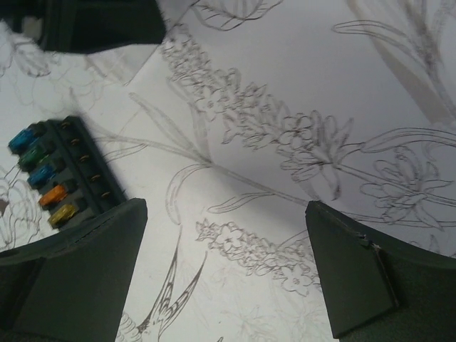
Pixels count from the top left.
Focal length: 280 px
the yellow fuse at pixel (68, 210) left/right from fingers (centimeters; use signs: + is right)	-10.2
the flower-printed table cover at pixel (269, 106) z-depth (centimeters)	18.2
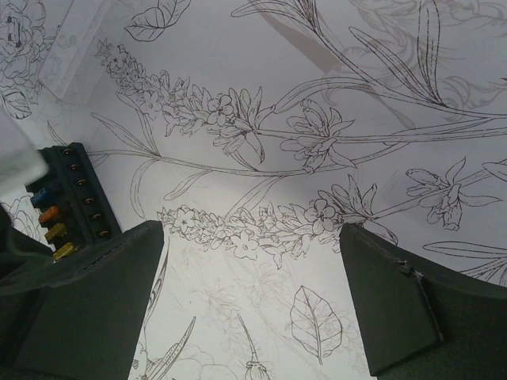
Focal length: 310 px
the thin yellow fuse at pixel (64, 249) left/right from fingers (centimeters; count right as positive)	-13.8
the flower-printed table cover at pixel (256, 126) z-depth (centimeters)	21.0
